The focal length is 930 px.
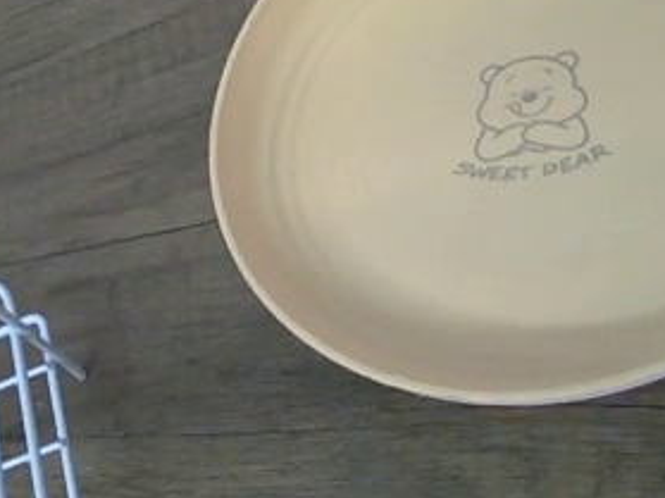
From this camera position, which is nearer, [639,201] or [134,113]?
[639,201]

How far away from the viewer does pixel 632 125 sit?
0.296m

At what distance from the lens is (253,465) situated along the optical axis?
12.35 inches

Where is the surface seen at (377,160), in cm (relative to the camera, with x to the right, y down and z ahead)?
(1.4, -3.0, 32.2)

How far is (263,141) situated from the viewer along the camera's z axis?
1.090ft

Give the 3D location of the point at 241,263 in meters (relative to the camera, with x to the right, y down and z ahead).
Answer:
(-0.029, 0.005, 0.297)

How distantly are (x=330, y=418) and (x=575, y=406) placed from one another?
0.075m

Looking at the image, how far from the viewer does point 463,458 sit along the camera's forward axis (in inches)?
11.52

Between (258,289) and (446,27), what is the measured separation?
0.378 feet

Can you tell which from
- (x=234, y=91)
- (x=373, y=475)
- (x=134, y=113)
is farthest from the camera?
(x=134, y=113)

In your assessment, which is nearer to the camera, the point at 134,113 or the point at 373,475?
the point at 373,475

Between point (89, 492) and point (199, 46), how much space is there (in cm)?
18.4

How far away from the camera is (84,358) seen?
1.151 feet

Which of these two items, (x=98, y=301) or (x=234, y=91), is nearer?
(x=234, y=91)

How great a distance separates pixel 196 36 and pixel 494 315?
0.179 meters

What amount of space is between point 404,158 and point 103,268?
0.127 metres

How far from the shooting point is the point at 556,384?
0.249 metres

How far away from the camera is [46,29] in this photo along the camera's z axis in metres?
0.421

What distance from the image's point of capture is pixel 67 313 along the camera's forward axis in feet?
1.185

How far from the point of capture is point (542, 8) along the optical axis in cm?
32.1

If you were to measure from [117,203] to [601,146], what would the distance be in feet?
0.598

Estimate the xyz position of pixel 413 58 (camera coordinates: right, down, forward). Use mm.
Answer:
(27, -66, 331)

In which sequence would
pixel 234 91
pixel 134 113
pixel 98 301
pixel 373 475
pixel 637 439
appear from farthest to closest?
pixel 134 113
pixel 98 301
pixel 234 91
pixel 373 475
pixel 637 439
